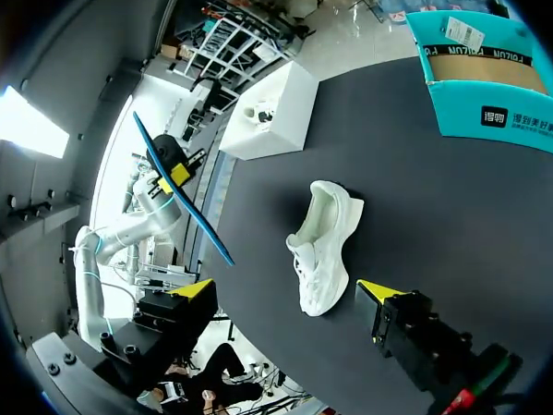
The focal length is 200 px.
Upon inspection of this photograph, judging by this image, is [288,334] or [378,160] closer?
[378,160]

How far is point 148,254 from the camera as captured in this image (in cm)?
381.7

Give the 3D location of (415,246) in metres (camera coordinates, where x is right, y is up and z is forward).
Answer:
(0.258, -0.071, 0.287)

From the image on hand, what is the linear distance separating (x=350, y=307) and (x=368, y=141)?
387mm

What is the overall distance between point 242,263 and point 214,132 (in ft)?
4.14

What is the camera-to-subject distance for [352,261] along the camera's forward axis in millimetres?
386

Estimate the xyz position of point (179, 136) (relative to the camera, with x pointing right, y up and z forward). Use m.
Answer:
(-2.272, 1.660, 3.908)

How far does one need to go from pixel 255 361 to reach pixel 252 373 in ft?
0.66

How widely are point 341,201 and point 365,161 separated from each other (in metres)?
0.14

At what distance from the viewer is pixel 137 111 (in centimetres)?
333.7

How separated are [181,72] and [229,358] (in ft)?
18.18

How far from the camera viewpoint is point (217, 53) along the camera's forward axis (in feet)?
9.08

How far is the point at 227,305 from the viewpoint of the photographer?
2.407 feet

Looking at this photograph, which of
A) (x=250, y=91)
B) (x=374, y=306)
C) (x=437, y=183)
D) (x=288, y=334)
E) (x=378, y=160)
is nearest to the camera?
(x=374, y=306)

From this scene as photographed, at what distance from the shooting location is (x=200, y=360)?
262.7cm

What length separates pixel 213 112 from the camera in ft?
10.73

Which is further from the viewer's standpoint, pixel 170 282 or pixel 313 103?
pixel 170 282

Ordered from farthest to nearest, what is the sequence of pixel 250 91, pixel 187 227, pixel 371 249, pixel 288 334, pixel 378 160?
pixel 187 227 → pixel 250 91 → pixel 288 334 → pixel 378 160 → pixel 371 249

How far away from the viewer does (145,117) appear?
3.50 metres

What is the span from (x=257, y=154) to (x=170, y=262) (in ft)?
14.89

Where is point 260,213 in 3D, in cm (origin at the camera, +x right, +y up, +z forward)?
(-5.6, -2.3, 68.7)

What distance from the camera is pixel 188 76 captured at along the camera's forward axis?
12.144 feet

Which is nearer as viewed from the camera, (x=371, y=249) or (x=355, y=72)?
(x=371, y=249)
